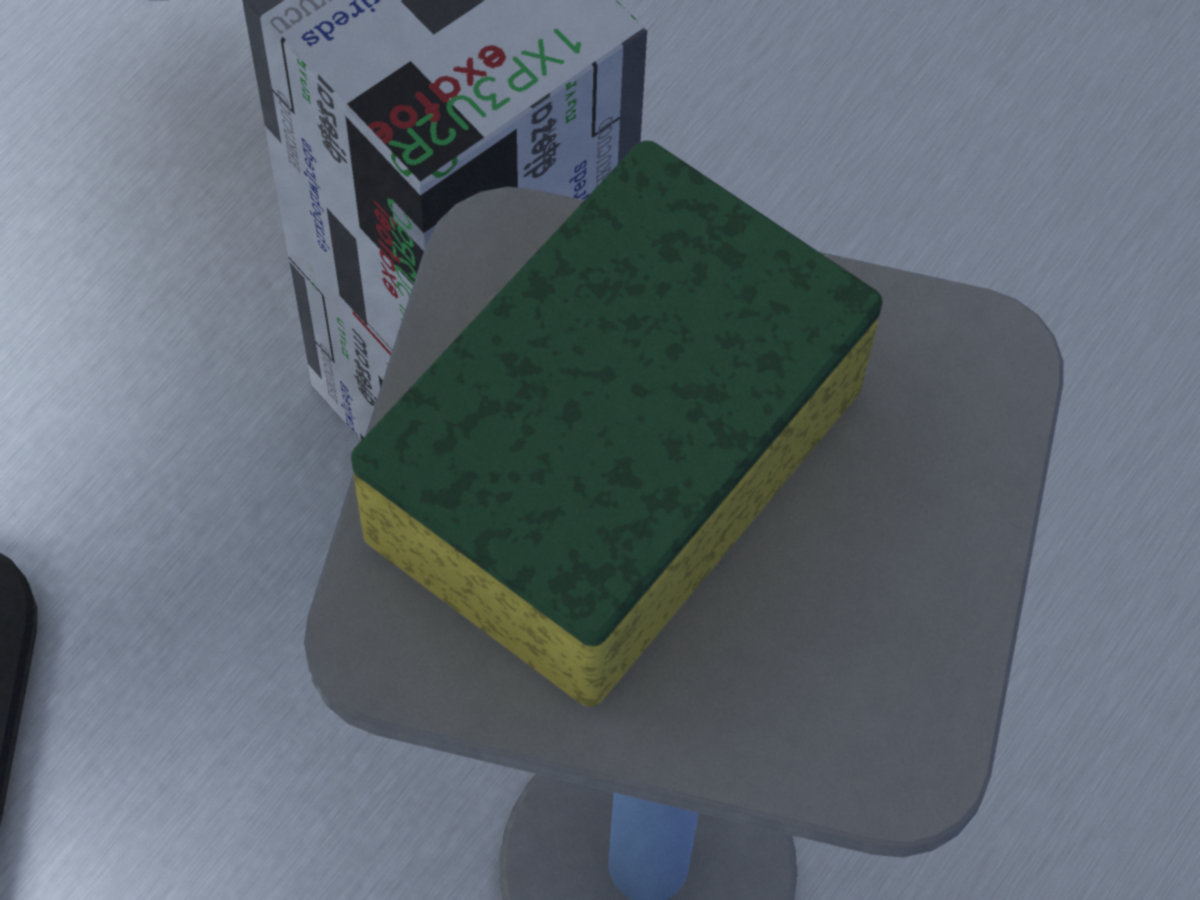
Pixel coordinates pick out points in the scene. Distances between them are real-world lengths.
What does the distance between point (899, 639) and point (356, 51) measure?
219 mm

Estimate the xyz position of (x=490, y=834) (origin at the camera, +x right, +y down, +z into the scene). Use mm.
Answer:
(-33, 114, 751)

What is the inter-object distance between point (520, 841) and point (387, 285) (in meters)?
0.17

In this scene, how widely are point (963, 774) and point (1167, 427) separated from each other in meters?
0.36

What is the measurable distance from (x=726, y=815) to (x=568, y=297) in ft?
0.34

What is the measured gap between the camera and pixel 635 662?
494 mm

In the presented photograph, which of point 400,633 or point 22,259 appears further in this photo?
point 22,259

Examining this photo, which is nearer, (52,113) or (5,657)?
(5,657)

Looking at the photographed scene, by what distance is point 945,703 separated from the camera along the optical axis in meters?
0.49

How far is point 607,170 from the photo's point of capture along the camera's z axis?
2.200 ft

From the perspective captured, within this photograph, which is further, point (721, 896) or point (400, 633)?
point (721, 896)

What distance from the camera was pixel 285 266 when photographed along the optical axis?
835 millimetres

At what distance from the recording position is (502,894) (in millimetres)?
737

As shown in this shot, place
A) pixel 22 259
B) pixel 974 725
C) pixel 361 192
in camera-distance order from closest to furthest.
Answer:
pixel 974 725 → pixel 361 192 → pixel 22 259

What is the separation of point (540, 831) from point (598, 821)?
17 millimetres

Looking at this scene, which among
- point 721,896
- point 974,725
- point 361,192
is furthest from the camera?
point 721,896

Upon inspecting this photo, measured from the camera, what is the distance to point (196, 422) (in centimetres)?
80.9

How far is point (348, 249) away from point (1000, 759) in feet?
0.83

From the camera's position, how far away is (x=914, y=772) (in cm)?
48.5

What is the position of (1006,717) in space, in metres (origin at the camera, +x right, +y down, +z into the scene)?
(0.124, 0.082, 0.771)

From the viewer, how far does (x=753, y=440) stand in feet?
1.55

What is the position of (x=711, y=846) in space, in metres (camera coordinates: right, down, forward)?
(0.033, 0.117, 0.743)

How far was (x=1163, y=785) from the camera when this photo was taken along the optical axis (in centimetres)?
76.2
